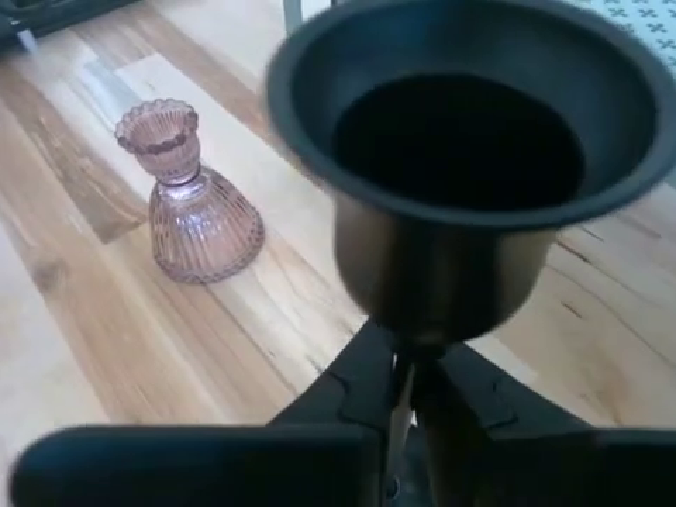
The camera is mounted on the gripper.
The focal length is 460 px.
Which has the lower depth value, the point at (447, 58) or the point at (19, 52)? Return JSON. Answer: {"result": "point at (447, 58)"}
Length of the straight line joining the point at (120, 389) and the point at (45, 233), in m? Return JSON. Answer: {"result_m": 0.132}
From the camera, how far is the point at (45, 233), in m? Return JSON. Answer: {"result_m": 0.305}
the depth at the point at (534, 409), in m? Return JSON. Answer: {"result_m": 0.063}
